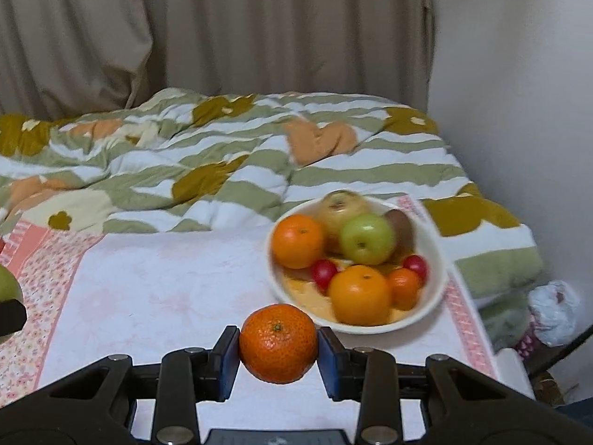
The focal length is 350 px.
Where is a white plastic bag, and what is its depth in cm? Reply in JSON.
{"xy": [552, 310], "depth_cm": 61.4}
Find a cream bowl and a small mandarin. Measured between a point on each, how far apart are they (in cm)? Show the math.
Cream bowl: at (434, 291), depth: about 33.2 cm
Small mandarin: at (278, 348), depth: about 12.5 cm
Difference across the image: about 16.2 cm
Depth difference = 33.2 - 12.5 = 20.7 cm
Total distance = sqrt(difference across the image^2 + depth difference^2) = sqrt(16.2^2 + 20.7^2) = 26.3 cm
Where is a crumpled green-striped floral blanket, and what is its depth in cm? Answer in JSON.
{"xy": [201, 170], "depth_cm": 86.4}
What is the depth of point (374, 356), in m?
0.097
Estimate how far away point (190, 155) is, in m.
0.960
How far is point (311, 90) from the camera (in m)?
1.390
